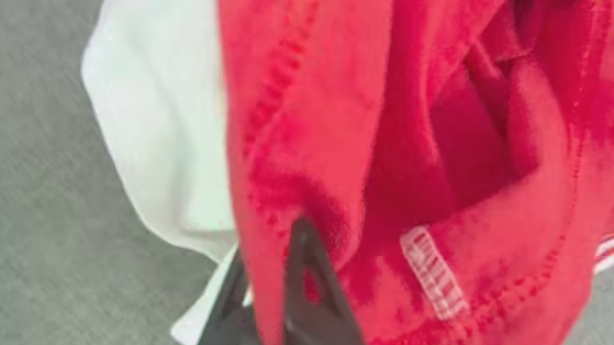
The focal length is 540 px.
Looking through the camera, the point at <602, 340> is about 24.5 cm away.
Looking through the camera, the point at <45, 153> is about 15.8 cm away.
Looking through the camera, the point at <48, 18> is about 15.7 cm away.
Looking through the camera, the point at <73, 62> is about 15.9 cm away.
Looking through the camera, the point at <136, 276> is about 16.9 cm away.
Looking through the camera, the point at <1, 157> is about 15.5 cm away.
